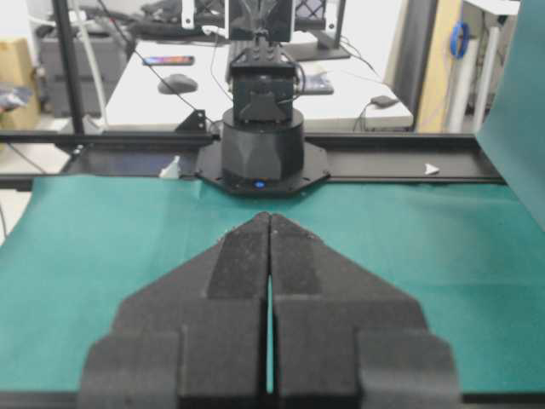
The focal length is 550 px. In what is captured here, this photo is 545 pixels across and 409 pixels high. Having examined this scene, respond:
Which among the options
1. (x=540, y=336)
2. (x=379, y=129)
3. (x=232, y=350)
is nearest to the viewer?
(x=232, y=350)

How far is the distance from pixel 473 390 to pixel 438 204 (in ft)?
1.11

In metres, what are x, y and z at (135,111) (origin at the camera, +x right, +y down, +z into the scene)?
(-0.269, -0.204, 1.116)

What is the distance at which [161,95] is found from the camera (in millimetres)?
1204

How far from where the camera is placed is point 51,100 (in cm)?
331.7

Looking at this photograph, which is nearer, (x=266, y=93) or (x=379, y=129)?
(x=266, y=93)

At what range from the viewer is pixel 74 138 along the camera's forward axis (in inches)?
36.58

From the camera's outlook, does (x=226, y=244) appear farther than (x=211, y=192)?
No

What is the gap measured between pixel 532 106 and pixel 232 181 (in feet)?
1.34

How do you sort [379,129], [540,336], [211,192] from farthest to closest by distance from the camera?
1. [379,129]
2. [211,192]
3. [540,336]

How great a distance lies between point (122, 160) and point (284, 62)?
30.6 centimetres

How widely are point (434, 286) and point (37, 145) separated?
0.69 meters

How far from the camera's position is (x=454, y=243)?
0.69 metres

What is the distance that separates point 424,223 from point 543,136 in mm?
182

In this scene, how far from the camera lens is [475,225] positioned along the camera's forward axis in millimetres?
729

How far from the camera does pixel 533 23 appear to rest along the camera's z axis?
693 millimetres

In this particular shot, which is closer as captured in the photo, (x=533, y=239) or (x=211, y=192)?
(x=533, y=239)

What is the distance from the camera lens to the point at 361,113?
118.4 centimetres

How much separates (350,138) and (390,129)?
272 millimetres

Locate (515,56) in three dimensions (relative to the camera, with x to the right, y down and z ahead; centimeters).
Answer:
(33.3, -21.1, 74.8)

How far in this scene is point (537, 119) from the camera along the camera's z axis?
70.6cm

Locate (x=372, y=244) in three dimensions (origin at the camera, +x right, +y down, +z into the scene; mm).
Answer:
(128, 40, 683)

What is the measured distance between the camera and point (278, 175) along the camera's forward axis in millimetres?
789
